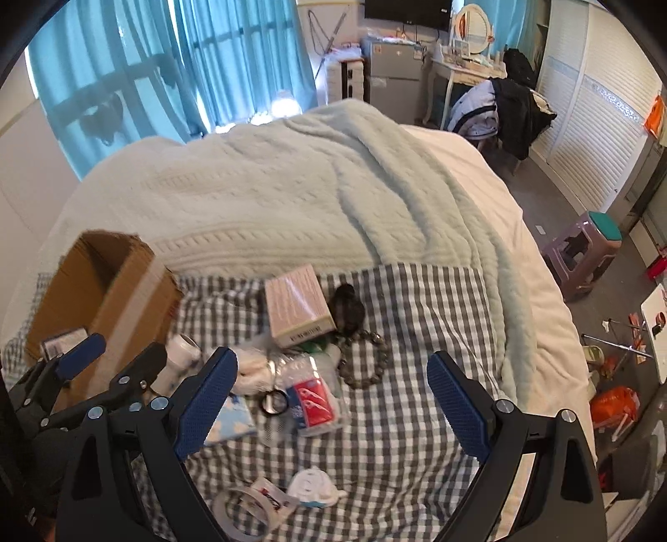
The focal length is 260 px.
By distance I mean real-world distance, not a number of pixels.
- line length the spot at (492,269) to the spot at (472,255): 1.8 inches
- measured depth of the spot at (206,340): 13.4 inches
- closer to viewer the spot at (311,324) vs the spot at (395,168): the spot at (311,324)
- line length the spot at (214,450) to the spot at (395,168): 23.3 inches
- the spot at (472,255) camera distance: 15.9 inches
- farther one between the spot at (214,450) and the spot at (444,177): the spot at (444,177)
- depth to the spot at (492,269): 15.5 inches
